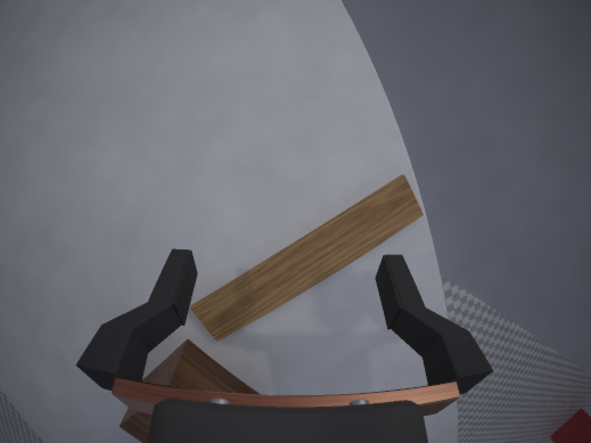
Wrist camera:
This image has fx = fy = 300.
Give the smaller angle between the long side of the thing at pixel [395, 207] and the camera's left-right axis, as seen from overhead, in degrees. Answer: 31
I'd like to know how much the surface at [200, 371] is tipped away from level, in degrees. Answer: 90
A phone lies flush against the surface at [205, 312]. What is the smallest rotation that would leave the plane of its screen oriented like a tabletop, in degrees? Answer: 0
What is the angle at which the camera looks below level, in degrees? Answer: 79
